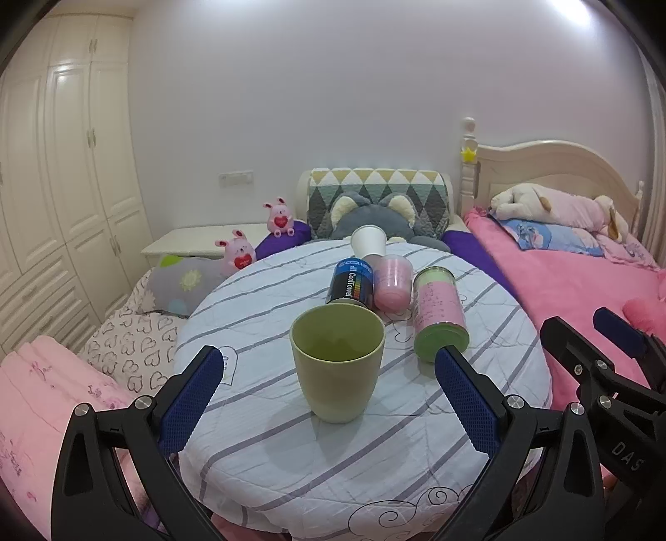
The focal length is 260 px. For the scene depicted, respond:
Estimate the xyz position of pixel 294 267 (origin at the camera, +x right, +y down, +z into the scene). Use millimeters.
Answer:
(-66, -11, 497)

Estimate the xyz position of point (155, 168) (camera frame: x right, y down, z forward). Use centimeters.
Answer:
(-120.5, -73.3, 139.5)

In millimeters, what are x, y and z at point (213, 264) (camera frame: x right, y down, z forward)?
(-523, -38, 1097)

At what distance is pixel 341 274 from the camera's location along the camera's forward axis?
1.169 feet

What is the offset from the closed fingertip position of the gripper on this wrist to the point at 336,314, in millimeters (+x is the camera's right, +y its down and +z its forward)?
(8, 2, 97)

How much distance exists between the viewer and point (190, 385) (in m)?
0.077

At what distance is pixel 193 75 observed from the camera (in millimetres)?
1027

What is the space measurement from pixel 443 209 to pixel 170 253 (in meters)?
1.424

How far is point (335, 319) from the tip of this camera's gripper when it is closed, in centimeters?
9.9

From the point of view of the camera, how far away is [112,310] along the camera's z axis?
132.2 cm

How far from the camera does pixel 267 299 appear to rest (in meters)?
0.407

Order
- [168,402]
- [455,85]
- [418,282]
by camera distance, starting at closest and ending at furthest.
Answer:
[168,402] → [418,282] → [455,85]

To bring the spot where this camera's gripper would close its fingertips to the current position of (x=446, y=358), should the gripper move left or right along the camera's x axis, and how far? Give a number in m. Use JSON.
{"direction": "right", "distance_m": 0.051}

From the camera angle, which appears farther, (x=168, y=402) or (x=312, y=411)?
(x=312, y=411)

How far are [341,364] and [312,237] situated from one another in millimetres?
1018

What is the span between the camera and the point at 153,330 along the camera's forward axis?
94.1 cm

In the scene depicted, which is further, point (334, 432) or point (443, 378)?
point (334, 432)

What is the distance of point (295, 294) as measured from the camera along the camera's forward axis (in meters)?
0.416

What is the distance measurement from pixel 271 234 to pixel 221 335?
0.744 m

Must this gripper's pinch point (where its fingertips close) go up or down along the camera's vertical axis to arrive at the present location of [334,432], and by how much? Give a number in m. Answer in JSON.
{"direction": "down", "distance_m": 0.115}

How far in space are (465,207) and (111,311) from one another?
2.314 m

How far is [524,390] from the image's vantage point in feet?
0.675

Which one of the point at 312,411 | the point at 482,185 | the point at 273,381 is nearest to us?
the point at 312,411

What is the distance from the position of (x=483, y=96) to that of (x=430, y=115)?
31.9 centimetres

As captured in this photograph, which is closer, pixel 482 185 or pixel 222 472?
pixel 222 472

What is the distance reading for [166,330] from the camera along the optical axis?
93.9cm

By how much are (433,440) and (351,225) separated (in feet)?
2.929
